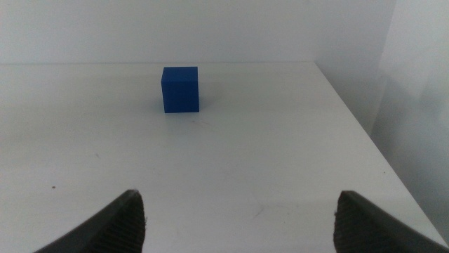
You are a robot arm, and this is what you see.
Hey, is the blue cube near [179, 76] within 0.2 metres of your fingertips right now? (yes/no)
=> no
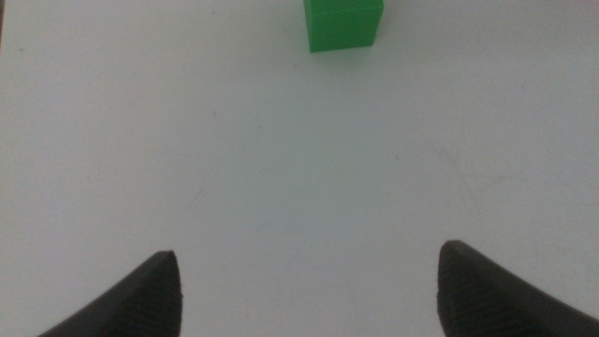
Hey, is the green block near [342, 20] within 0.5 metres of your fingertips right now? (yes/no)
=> yes
